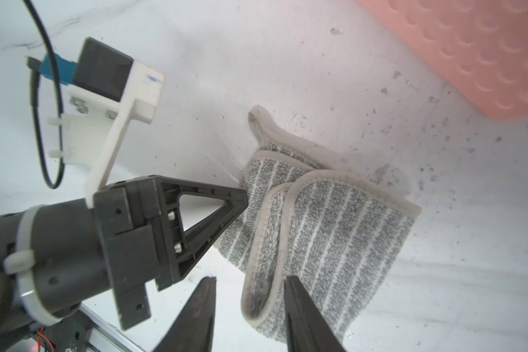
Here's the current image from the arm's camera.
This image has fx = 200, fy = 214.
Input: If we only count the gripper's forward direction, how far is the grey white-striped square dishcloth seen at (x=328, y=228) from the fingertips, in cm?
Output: 5.9 cm.
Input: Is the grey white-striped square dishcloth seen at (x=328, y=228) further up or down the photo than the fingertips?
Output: Up.
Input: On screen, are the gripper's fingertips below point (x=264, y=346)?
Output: Nope.
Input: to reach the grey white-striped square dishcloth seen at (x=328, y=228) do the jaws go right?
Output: Yep.
